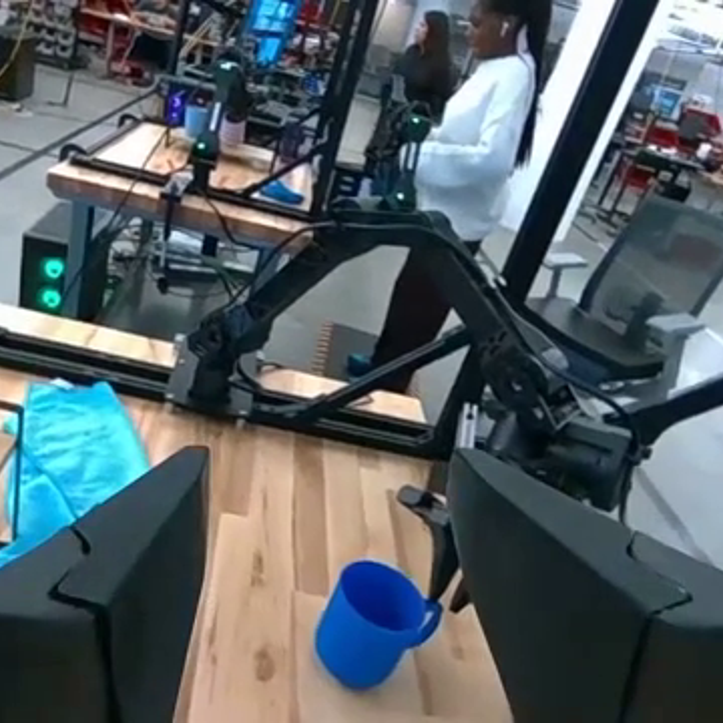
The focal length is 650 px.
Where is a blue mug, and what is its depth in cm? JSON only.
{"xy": [354, 631], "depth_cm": 60.0}
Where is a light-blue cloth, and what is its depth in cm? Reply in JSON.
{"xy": [83, 452], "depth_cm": 81.5}
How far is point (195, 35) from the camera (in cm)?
311.9
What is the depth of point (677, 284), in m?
2.558
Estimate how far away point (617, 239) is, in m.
2.899
